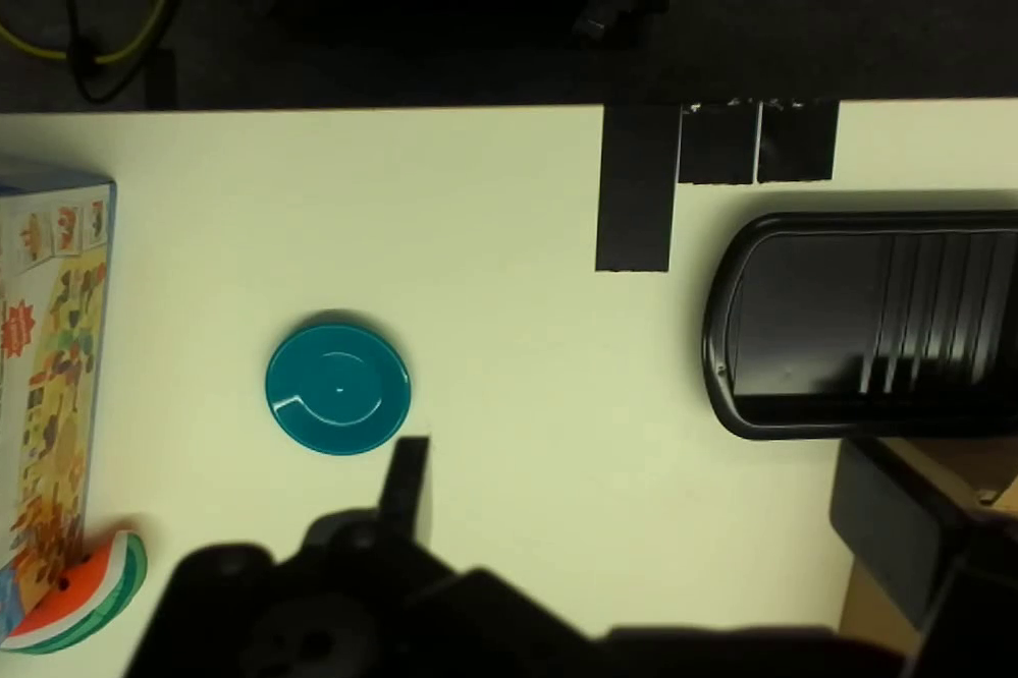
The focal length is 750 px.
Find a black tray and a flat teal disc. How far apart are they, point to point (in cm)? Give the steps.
Black tray: at (808, 316), depth ≈ 51.2 cm
Flat teal disc: at (338, 390), depth ≈ 51.9 cm
Offset across the image ≈ 32.7 cm
Depth offset = 51.9 − 51.2 = 0.7 cm
Total distance = √(offset across the image² + depth offset²) = √(32.7² + 0.7²) = 32.7 cm
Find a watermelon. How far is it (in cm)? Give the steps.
Location: (93, 606)
Edges: (63, 584), (103, 628)
Size in the image = √((103 − 63)² + (628 − 584)²) = 59 px
Real size ≈ 4.1 cm
Distance = focal length × real size / size in the image = 750 × 4.1 / 59 = 52.1 cm
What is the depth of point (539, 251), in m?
0.50
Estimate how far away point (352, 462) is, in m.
0.54
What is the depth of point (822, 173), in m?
0.49
